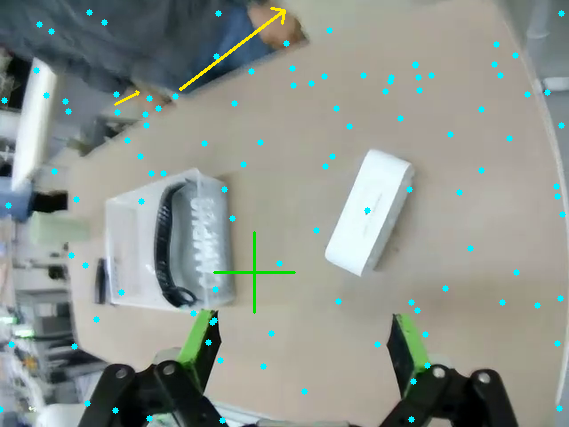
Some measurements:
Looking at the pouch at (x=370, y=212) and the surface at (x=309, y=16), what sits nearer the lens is the pouch at (x=370, y=212).
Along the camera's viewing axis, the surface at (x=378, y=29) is 39.3 cm out.
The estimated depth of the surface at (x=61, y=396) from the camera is 158.7 cm.
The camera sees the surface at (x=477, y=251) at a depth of 32.1 cm.
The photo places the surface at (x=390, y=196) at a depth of 31.3 cm.
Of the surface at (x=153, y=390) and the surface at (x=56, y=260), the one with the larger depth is the surface at (x=56, y=260).
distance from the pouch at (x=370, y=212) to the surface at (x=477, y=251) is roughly 13.9 cm
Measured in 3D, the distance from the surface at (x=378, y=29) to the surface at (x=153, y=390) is 48.0 cm.
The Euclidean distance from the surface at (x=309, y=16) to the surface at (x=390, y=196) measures 145.1 cm.
